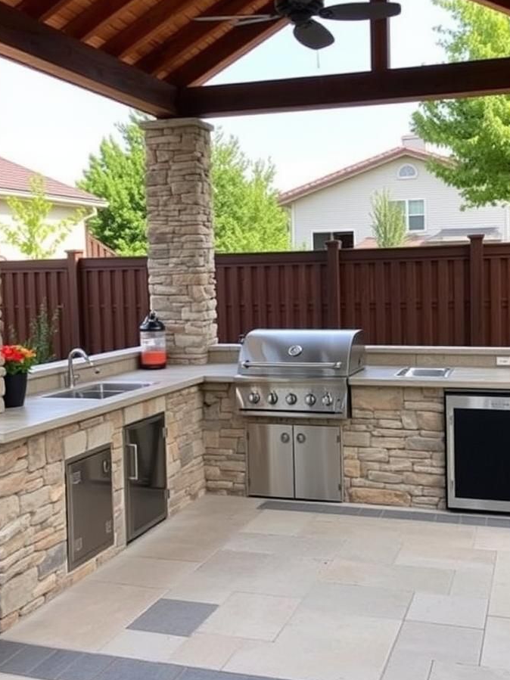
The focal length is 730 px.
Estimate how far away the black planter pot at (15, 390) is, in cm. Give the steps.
Edge pixels: (16, 372), (15, 408)
Physical size ~ 19.0 cm
Apparent size = sqrt((16 - 15)**2 + (408 - 372)**2) = 36 px
Distance from the camera = focal length * physical size / apparent size = 730 * 19.0 / 36 = 385.3 cm
